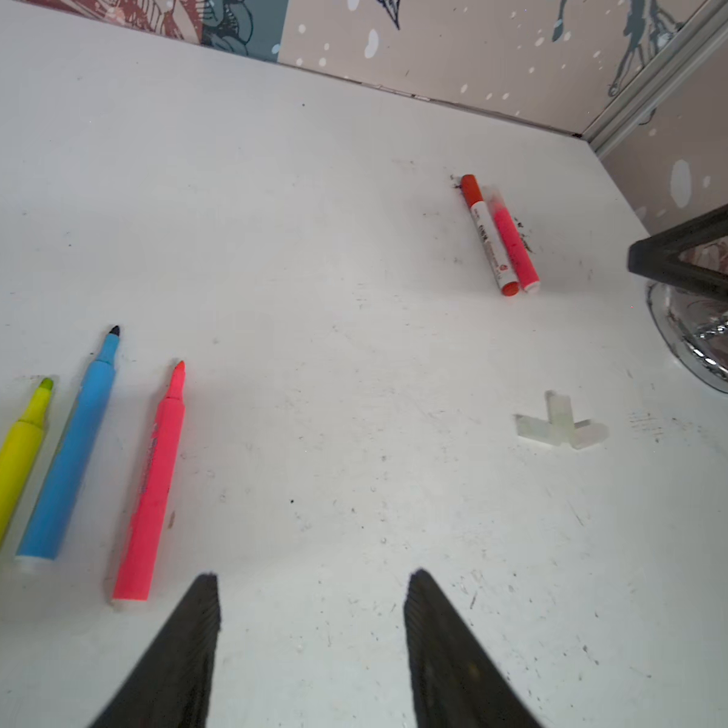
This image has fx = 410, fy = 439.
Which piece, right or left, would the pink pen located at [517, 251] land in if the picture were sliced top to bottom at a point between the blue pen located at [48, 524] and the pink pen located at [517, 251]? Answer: right
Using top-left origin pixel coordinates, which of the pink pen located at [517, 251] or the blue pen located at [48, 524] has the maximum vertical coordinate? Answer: the blue pen
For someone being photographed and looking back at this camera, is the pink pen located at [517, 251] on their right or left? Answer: left
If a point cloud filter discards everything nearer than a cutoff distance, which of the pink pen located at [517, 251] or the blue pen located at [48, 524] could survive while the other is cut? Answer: the pink pen
